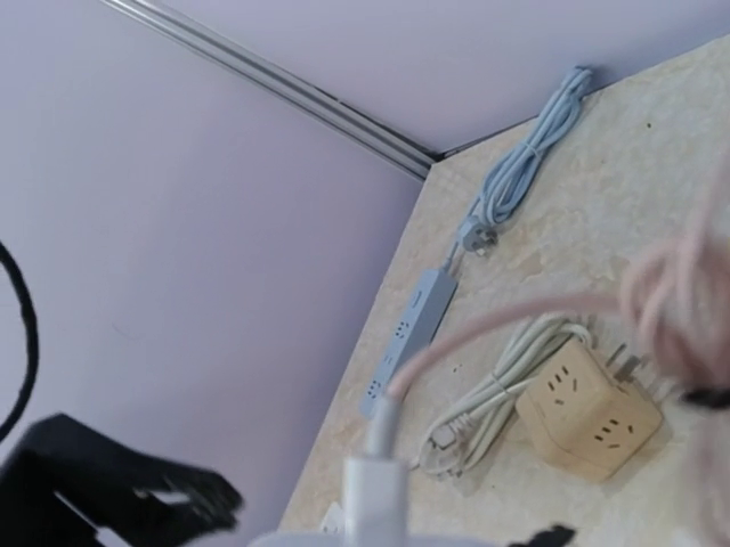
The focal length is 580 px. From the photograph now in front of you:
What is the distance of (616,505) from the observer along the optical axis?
1.019 ft

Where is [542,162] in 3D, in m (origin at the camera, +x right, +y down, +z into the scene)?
(0.185, -0.113, 0.567)

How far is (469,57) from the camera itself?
1.995 feet

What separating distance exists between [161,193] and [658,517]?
68.6 centimetres

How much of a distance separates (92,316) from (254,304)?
217 mm

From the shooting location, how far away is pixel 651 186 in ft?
1.336

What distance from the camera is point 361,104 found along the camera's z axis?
0.819 meters

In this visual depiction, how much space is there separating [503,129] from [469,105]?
0.178 ft

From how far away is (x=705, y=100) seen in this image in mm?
388

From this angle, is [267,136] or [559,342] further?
[267,136]

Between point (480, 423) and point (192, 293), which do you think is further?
point (192, 293)

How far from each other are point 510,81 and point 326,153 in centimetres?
31.8

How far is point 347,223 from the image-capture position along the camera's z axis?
846 millimetres

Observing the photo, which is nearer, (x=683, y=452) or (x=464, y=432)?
(x=683, y=452)

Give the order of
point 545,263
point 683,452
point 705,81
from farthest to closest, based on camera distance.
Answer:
point 545,263 → point 705,81 → point 683,452

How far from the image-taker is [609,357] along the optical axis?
0.372m

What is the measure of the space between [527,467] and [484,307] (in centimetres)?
18.8

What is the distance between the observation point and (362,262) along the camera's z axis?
0.849m

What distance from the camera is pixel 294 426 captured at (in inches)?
31.36

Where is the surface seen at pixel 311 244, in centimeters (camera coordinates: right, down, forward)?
(-6.7, -4.2, 82.6)

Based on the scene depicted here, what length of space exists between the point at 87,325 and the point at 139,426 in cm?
15.0

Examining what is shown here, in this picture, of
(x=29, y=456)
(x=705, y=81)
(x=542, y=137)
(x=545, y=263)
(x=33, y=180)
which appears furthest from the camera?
(x=33, y=180)

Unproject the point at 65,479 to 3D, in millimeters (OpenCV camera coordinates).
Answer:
(-105, 73, 188)
